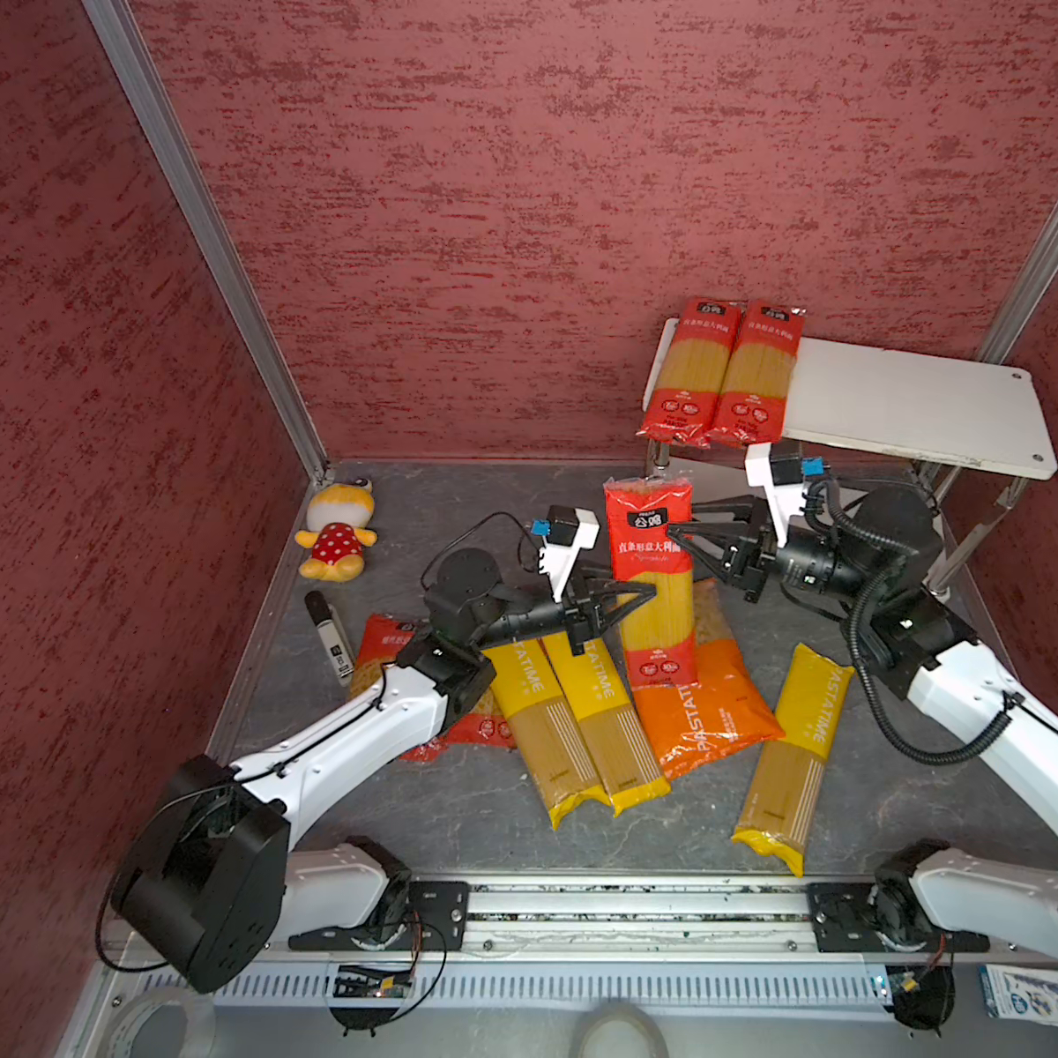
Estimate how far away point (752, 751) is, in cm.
88.2
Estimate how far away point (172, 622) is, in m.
0.849
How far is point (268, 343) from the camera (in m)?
1.041
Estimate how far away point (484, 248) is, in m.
0.926
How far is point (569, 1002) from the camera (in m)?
0.711
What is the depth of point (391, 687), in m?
0.567
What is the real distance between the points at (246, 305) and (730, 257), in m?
0.740
